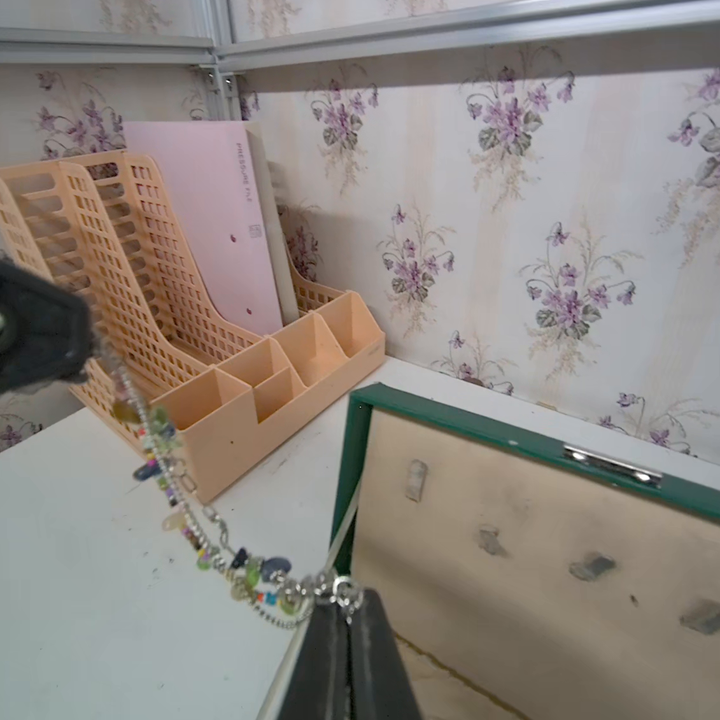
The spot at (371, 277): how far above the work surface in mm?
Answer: 92
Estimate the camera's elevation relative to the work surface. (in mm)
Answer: 330
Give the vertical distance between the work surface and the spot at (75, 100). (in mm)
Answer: 328
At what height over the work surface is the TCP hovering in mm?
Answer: 237
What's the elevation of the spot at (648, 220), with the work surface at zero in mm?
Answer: 208
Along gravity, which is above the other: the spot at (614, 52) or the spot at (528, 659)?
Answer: spot at (614, 52)
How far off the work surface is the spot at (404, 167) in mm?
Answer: 239
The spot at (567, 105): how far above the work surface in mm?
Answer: 303
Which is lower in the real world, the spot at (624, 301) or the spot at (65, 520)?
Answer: spot at (65, 520)
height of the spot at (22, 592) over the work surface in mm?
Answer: 0
